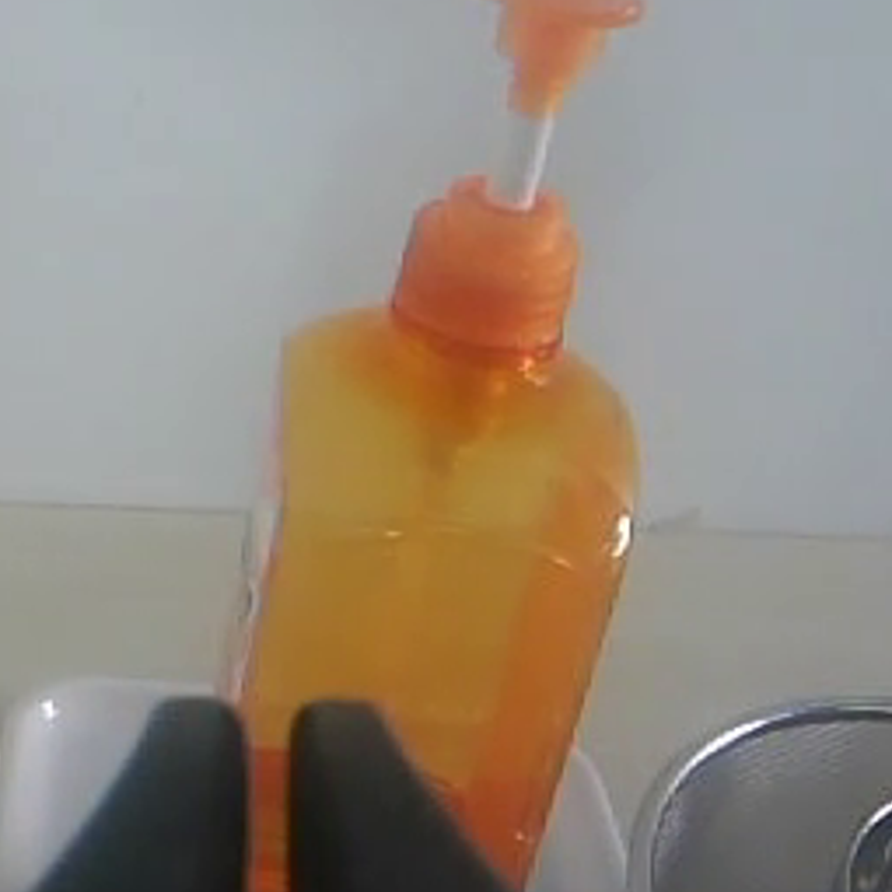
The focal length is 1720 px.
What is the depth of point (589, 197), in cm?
63.0
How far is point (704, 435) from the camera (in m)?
0.71
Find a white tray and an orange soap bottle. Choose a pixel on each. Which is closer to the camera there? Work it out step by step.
White tray: pixel (68, 739), depth: about 54.4 cm
Orange soap bottle: pixel (442, 529), depth: about 33.6 cm
Comparison: 33.6 < 54.4
Closer: orange soap bottle
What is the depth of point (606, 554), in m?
0.34
